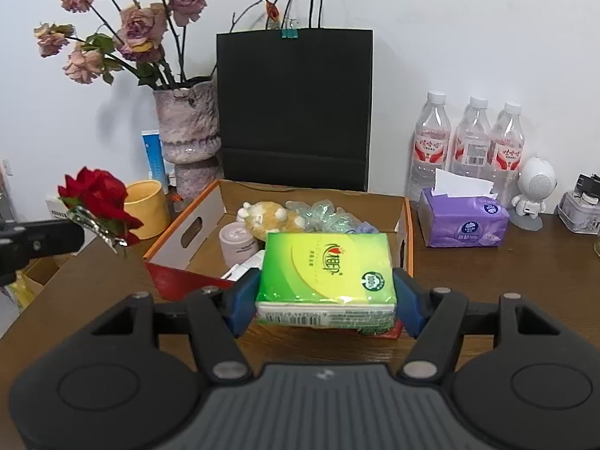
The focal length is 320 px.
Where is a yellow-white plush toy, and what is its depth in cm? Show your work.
Pixel: (264, 217)
Endpoints: (260, 239), (279, 205)
Apparent size = √((279 - 260)² + (239 - 205)²) = 39 px
Real size ≈ 5.3 cm
Distance from the camera = focal length · real size / apparent size = 320 · 5.3 / 39 = 43.5 cm
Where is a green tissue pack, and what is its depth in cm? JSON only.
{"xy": [322, 280], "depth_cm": 13.4}
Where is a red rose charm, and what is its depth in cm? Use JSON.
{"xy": [95, 189], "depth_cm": 14.9}
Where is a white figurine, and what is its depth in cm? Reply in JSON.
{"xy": [537, 181], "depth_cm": 50.4}
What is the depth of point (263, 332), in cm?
36.2
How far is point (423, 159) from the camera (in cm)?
55.1
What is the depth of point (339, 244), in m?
0.151
